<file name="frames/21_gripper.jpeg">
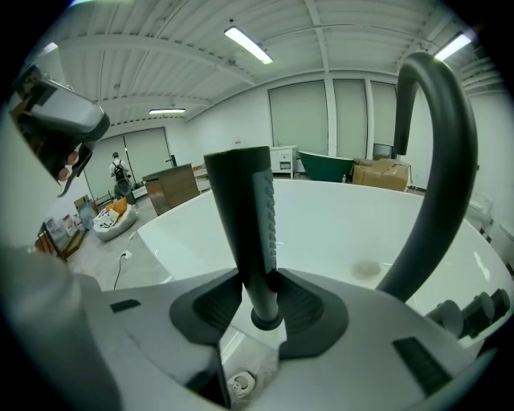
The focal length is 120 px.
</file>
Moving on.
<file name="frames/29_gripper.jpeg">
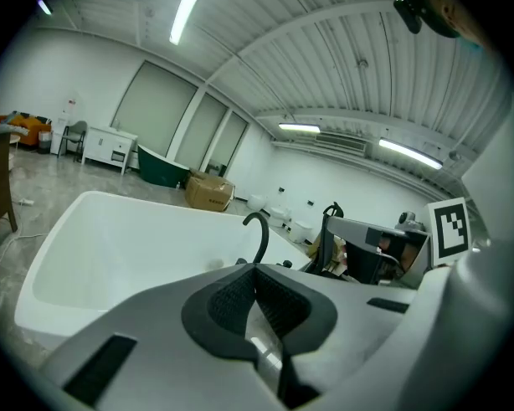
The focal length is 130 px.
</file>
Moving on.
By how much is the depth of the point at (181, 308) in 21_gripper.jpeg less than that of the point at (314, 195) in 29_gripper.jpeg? 3.61 m
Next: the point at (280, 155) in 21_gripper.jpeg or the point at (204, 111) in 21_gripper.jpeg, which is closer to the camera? the point at (280, 155) in 21_gripper.jpeg
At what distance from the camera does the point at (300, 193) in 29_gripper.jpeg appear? roughly 3.96 m
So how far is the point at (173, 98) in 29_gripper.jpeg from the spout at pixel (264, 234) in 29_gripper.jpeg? roughly 3.94 m
